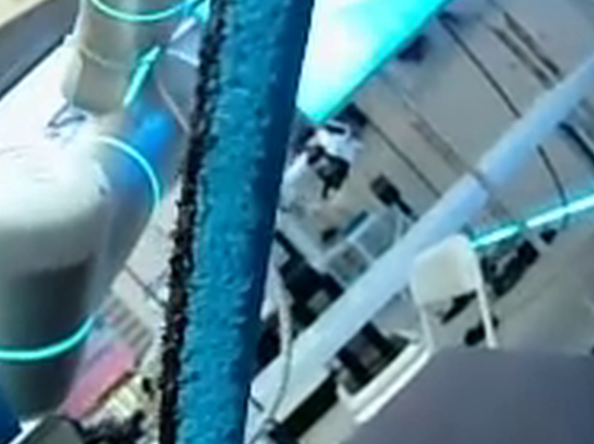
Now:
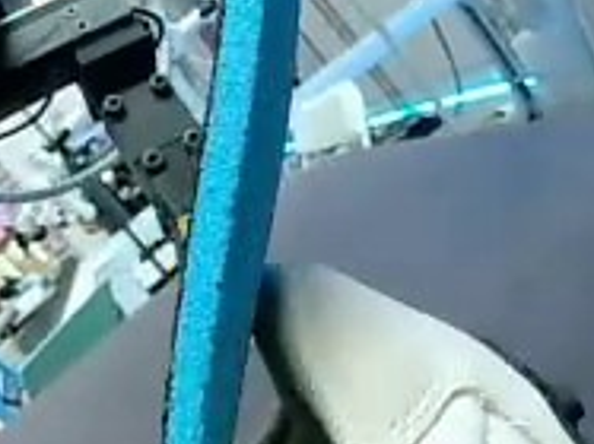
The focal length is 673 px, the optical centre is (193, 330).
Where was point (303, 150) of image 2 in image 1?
[421, 304]
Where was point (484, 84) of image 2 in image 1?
[588, 194]
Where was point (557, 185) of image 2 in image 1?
out of view
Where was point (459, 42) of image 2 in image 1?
[560, 158]
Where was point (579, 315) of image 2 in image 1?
out of view
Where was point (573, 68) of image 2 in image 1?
out of view
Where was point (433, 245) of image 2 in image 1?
out of view
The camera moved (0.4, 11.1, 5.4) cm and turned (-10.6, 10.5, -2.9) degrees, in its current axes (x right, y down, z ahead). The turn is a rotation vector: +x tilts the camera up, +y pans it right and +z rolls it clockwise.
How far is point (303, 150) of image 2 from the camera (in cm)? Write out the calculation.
In image 1: (421, 304)
Lens distortion: too large to triangulate
Depth by eye: about 189.2 cm
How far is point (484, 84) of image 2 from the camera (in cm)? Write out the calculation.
In image 1: (588, 194)
Lens distortion: too large to triangulate
Depth by eye: about 327.9 cm
